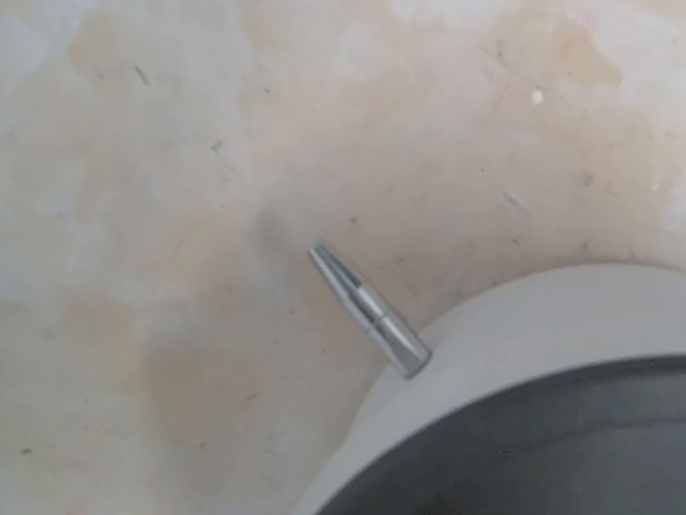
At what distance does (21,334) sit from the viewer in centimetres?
14.1

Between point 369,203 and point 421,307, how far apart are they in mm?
20

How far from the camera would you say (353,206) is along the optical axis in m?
0.124

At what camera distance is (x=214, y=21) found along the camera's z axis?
117mm

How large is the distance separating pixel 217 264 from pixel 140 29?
0.039 metres

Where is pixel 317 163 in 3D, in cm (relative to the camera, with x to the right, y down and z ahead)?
(-0.3, -1.5, 12.3)

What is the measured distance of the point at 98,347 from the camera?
140 mm

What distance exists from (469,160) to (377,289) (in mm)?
27

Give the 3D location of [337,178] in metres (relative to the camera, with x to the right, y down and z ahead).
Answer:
(0.000, -0.013, 0.123)

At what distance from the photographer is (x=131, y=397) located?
0.143 meters

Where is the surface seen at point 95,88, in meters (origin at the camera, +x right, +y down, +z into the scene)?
(-0.039, -0.026, 0.123)

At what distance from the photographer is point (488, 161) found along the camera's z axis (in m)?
0.118

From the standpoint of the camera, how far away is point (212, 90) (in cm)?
12.1

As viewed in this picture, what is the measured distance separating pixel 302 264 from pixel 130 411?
44 mm

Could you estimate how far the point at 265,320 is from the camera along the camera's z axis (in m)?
0.134

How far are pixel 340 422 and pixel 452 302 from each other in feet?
0.103

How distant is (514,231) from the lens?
12.2cm
